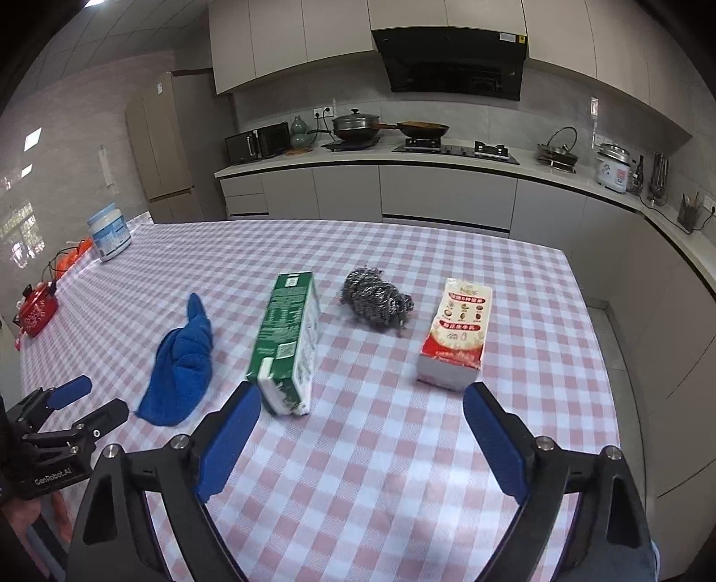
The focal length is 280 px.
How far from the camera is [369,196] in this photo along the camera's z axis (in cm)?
153.7

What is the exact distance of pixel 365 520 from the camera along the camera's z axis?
142mm

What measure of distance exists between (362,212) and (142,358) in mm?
1543

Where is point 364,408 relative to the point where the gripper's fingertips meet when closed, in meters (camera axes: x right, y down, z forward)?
(0.002, 0.044, 0.081)

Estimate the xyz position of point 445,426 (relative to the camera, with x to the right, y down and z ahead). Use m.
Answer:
(0.065, 0.090, 0.190)

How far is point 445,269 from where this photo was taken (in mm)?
348

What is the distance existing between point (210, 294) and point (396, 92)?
1.865 m

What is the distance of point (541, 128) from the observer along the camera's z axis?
125.6 cm

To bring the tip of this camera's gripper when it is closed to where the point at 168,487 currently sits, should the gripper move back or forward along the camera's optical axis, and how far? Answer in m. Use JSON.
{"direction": "back", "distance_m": 0.083}

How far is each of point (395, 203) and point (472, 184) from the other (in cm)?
46.6

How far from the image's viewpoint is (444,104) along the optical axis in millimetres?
1426

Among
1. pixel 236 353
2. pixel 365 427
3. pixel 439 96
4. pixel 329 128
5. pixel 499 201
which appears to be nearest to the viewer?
pixel 365 427

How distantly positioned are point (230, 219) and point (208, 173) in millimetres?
455

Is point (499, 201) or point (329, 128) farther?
point (329, 128)

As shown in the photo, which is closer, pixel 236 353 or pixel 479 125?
pixel 236 353

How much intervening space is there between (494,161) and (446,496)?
150.4 cm

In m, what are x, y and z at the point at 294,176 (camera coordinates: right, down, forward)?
(-0.427, -0.857, 1.594)

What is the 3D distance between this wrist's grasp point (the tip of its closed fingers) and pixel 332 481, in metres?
0.095

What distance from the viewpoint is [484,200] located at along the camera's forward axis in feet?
4.277

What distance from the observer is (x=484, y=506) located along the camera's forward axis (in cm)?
13.7

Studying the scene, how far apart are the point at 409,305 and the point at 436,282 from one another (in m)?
0.076

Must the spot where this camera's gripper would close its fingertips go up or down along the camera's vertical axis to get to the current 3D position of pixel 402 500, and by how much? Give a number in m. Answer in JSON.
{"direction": "down", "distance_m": 0.092}

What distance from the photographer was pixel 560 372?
20.8 cm

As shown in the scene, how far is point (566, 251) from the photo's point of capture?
1.277 m

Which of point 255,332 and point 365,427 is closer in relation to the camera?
point 365,427

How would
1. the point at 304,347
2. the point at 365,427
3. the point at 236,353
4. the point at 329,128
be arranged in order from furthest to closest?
1. the point at 329,128
2. the point at 236,353
3. the point at 304,347
4. the point at 365,427

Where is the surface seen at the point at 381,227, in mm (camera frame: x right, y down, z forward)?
(37, -141, 460)
